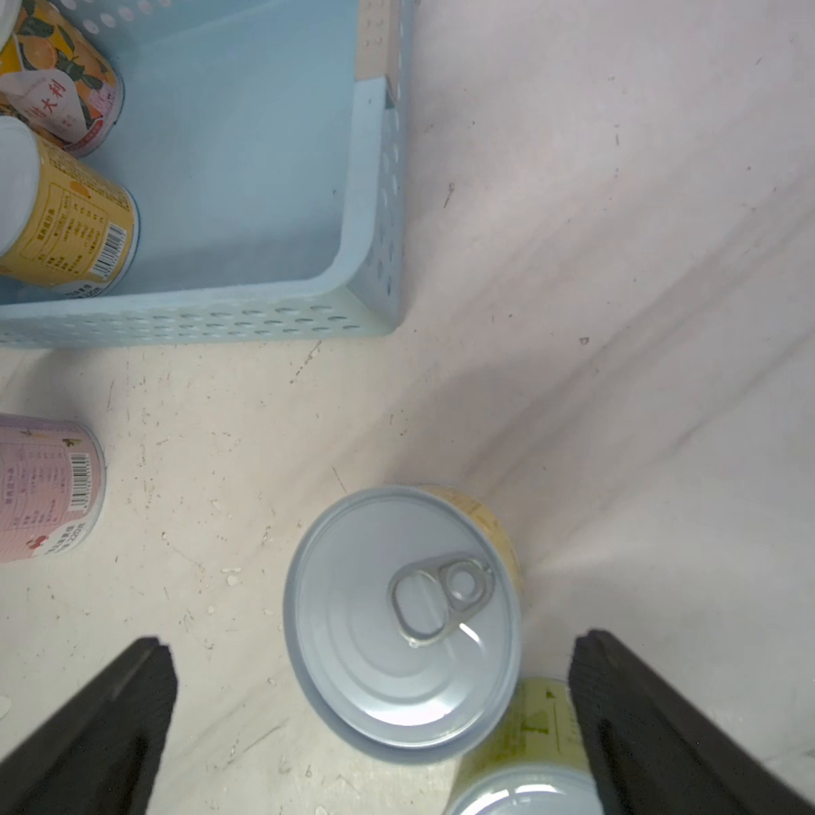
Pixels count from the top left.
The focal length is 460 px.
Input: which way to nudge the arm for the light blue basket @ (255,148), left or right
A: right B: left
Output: B
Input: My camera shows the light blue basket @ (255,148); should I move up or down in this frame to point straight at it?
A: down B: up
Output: B
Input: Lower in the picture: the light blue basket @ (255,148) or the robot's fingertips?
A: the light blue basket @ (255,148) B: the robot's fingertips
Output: B
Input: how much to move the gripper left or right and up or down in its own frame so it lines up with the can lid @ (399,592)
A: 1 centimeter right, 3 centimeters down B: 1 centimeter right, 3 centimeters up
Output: A
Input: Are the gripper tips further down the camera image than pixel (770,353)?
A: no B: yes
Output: B
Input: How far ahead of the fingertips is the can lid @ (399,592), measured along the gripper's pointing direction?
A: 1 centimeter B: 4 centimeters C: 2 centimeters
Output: B
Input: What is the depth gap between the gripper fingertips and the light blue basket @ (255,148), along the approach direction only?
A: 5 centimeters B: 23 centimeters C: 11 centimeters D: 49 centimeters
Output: B
